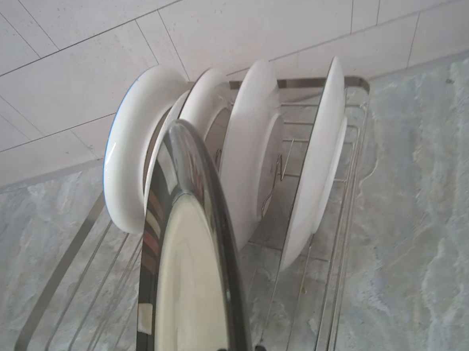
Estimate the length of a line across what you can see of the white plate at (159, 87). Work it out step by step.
Physical span: about 17.0 cm
Edges: (113, 221), (162, 66)
Apparent span = sqrt((162 - 113)^2 + (221 - 66)^2) = 163 px
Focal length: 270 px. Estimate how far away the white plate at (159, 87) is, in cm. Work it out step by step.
Distance from the camera = focal length * physical span / apparent span = 270 * 17.0 / 163 = 28.2 cm
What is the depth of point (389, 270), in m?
0.315
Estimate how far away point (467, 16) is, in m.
0.408
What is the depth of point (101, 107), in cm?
51.5
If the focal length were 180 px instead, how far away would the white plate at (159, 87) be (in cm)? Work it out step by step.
Distance from the camera = focal length * physical span / apparent span = 180 * 17.0 / 163 = 18.8 cm
